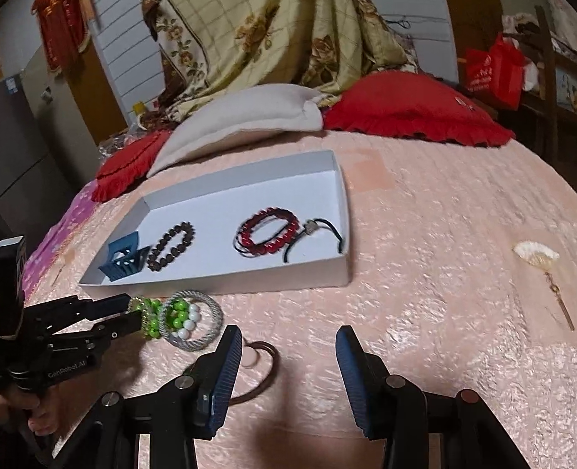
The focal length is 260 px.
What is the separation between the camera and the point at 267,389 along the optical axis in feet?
0.47

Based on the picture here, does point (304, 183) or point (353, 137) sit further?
point (353, 137)

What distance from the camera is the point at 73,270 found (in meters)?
0.34

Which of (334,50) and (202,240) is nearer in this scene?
(202,240)

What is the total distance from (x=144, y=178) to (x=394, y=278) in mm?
636

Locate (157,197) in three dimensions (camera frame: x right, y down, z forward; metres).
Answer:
(-0.228, -0.070, 0.407)

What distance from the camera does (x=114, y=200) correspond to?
57.0 cm

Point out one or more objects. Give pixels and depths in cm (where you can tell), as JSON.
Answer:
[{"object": "beige pillow", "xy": [240, 117], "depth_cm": 47.4}, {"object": "cream fan-shaped ornament", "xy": [537, 255]}]

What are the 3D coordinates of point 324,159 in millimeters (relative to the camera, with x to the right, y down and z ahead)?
(50, -104, 345)

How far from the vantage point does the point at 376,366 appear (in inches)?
3.20

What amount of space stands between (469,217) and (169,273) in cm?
33.2

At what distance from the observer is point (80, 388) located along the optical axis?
0.16 m

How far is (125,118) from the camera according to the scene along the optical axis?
1173 millimetres

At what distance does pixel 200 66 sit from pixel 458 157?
110.7 cm

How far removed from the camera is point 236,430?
12.5 centimetres

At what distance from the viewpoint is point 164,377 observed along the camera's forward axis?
16.5cm

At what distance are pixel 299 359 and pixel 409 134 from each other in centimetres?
40.3

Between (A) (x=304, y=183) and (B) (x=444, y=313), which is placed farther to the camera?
(A) (x=304, y=183)
